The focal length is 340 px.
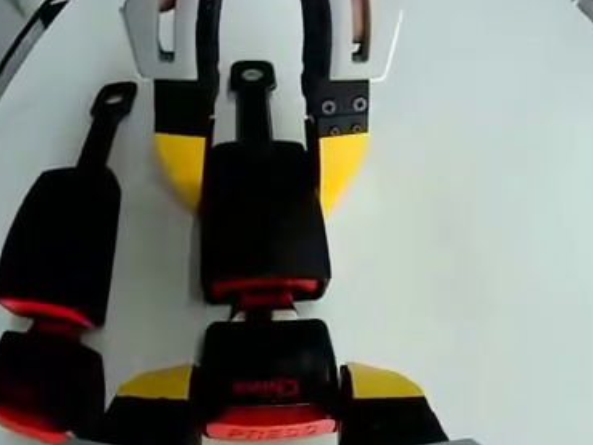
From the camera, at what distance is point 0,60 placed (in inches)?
7.20

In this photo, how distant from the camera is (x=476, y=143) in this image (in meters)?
0.205

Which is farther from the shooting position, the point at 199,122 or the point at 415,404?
the point at 199,122

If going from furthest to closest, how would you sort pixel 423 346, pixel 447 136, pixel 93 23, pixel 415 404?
pixel 93 23 > pixel 447 136 > pixel 423 346 > pixel 415 404

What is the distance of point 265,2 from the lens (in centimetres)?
25.2

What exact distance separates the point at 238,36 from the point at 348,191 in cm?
15.0

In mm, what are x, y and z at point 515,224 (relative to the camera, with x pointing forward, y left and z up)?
(181, -138, -1)

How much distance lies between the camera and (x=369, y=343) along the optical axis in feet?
0.459

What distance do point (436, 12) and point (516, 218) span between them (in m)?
0.229

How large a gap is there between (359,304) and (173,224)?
93 mm

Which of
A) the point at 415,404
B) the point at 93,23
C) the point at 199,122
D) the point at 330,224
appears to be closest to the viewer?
the point at 415,404

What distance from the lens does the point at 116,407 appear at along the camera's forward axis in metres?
0.071

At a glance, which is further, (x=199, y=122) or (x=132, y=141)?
(x=132, y=141)

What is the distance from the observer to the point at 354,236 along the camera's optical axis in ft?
0.534

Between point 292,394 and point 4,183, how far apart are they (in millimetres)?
199

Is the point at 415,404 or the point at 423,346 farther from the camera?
the point at 423,346

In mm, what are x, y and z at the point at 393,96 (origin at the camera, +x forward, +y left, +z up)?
(211, -66, 83)

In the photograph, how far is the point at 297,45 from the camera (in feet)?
0.732

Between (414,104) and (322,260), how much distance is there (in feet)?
0.474

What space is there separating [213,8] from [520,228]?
0.202 m

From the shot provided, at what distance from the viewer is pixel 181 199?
0.522ft

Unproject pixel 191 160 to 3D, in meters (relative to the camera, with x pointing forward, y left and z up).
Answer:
(0.126, 0.040, 0.024)

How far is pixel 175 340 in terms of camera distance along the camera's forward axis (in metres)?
0.129
